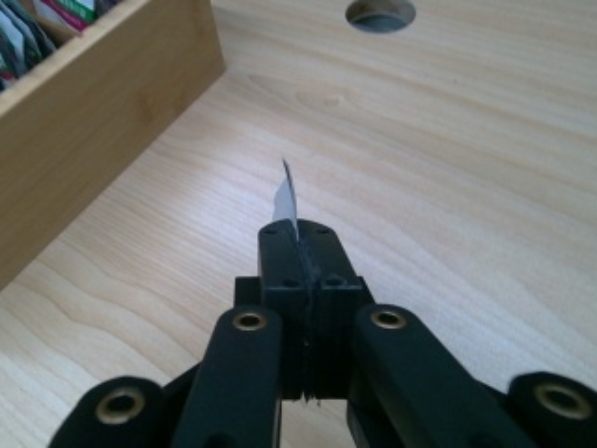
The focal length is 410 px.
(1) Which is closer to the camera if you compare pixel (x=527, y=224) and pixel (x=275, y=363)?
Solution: pixel (x=275, y=363)
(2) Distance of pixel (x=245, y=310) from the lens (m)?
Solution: 0.075
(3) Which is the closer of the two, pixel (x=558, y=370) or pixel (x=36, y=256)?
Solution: pixel (x=558, y=370)
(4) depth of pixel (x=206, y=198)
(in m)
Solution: 0.225
